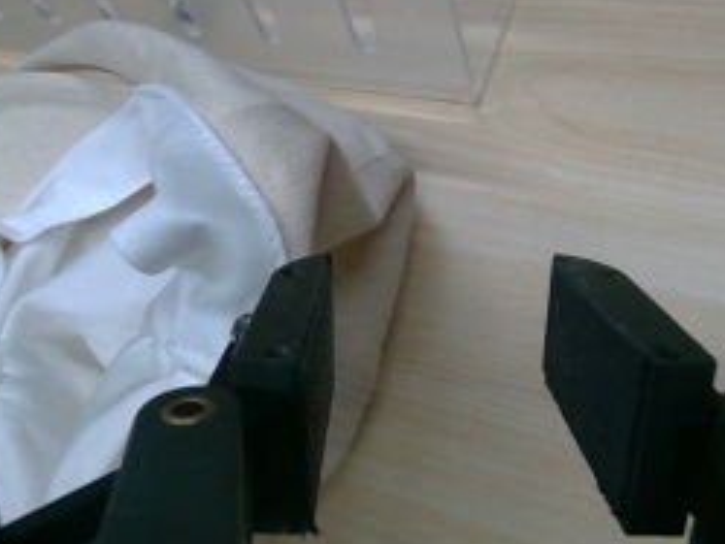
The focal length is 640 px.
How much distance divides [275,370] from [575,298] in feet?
0.14

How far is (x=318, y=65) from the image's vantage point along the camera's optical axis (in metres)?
0.25

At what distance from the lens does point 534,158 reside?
222 mm

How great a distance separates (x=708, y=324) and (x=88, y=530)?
17.7cm

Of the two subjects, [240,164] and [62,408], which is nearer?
[240,164]

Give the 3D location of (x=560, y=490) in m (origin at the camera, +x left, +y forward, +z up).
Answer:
(-0.057, 0.181, -0.063)

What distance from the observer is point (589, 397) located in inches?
3.37

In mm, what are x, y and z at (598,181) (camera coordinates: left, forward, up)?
(-80, 211, 31)

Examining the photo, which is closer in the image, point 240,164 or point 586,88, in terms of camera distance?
point 240,164

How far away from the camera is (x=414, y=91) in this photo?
0.799 ft

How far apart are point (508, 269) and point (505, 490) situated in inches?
2.75

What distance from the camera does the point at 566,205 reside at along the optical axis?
0.694ft

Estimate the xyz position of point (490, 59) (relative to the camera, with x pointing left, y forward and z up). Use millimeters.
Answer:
(-50, 241, 82)

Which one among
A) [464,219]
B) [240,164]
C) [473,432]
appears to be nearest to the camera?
[240,164]

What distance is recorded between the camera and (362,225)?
186mm

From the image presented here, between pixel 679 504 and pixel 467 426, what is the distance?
4.83 inches

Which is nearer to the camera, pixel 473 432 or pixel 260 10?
pixel 473 432

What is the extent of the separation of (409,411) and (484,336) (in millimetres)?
34

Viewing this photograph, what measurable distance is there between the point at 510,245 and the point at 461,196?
0.087 feet

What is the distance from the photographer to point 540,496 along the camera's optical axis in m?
0.18

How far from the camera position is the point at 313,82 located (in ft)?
0.86

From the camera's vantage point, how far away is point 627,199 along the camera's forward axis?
8.11 inches

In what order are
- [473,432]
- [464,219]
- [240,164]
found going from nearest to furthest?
[240,164] < [473,432] < [464,219]
